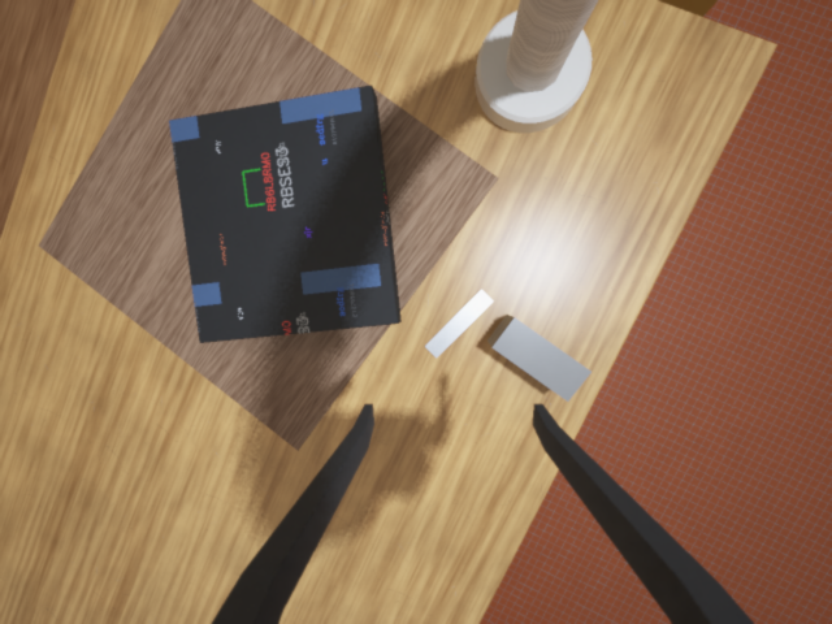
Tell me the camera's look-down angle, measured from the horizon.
83°
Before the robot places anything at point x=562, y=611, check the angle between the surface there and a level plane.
0°
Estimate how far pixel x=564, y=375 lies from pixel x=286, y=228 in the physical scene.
261 millimeters
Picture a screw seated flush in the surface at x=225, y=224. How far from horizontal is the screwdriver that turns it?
90°
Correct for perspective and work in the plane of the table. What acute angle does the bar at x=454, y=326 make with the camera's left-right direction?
46°
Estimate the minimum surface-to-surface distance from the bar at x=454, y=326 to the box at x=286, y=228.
31 millimeters
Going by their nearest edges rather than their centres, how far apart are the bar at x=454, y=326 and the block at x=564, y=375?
17 millimeters
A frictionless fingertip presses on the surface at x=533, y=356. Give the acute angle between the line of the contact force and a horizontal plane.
90°
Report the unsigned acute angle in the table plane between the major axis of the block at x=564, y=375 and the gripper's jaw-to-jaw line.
36°
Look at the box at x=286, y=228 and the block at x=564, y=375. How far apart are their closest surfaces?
79 millimeters
